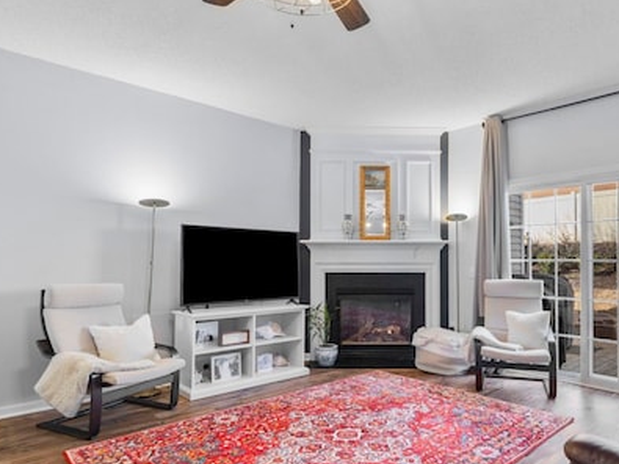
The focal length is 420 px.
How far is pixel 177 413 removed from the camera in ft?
10.9

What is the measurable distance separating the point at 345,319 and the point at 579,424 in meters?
2.70

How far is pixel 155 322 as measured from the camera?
417cm

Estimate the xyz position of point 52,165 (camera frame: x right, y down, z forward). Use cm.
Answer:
(-198, -51, 378)

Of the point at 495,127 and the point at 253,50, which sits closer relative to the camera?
the point at 253,50

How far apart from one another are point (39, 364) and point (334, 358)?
100 inches

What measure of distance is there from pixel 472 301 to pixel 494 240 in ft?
2.61

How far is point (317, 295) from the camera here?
4.89 metres

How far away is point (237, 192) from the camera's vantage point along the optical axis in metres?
4.71

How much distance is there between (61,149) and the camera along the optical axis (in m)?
3.83

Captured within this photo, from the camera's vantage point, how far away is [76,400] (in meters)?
2.89

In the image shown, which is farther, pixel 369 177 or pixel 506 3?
pixel 369 177

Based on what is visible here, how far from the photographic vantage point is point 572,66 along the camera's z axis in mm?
3158

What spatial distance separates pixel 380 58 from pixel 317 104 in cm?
108

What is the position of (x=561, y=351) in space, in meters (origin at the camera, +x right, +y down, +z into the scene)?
(2.56, 1.21, 3.86)

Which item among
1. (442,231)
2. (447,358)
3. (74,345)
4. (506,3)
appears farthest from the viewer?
(442,231)

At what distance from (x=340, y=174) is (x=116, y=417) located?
10.4 ft

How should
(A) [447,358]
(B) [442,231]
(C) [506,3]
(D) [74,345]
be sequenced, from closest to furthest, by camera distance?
(C) [506,3] → (D) [74,345] → (A) [447,358] → (B) [442,231]

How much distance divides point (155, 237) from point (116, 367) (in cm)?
150

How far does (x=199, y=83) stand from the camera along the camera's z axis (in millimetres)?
4006

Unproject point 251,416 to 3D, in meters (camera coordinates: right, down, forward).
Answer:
(-0.39, 1.34, 3.11)

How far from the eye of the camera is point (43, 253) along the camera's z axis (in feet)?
12.2
